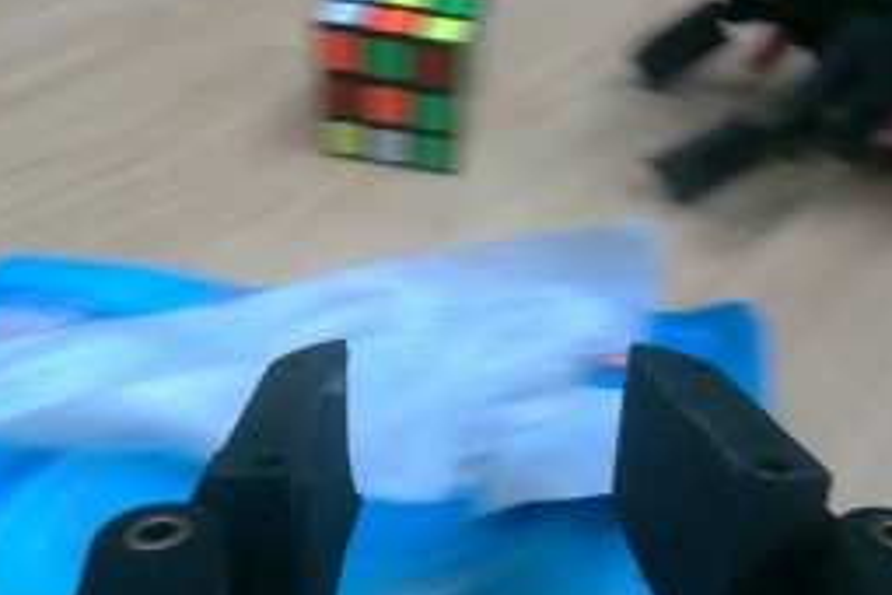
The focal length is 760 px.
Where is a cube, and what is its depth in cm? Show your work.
Position in the image: (397, 19)
Endpoints: (315, 50), (467, 73)
Span in pixels = sqrt((467 - 315)^2 + (73 - 50)^2) = 154 px
Real span ≈ 5.8 cm
Distance = focal length * real span / span in pixels = 760 * 5.8 / 154 = 28.6 cm
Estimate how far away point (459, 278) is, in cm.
26.4
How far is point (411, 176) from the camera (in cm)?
31.0
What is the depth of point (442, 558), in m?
0.201
